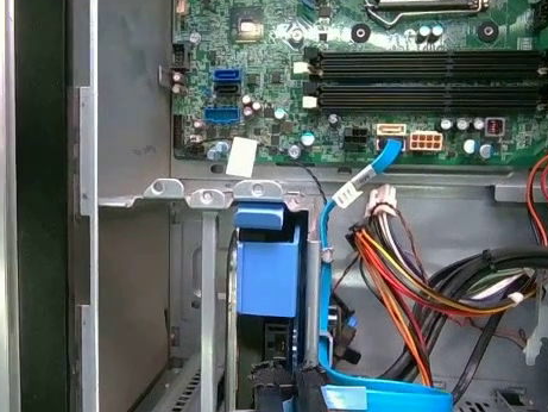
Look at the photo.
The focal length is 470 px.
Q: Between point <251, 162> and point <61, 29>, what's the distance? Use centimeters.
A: 12
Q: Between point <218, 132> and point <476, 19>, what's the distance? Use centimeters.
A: 17
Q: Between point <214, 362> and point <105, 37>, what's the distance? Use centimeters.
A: 16
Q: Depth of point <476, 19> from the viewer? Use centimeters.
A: 29
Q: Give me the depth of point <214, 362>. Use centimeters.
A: 18
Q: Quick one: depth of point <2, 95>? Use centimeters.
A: 35
